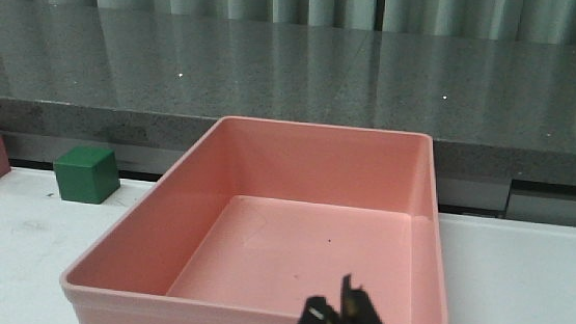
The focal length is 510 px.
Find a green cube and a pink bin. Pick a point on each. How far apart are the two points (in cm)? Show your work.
Green cube: at (86, 171), depth ≈ 58.0 cm
Pink bin: at (143, 303), depth ≈ 30.9 cm
Gap in the image plane ≈ 18.5 cm
Depth gap = 58.0 − 30.9 = 27.1 cm
Total distance = √(gap in the image plane² + depth gap²) = √(18.5² + 27.1²) = 32.8 cm
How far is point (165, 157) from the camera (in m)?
0.640
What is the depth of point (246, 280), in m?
0.479
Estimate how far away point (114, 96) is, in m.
0.654
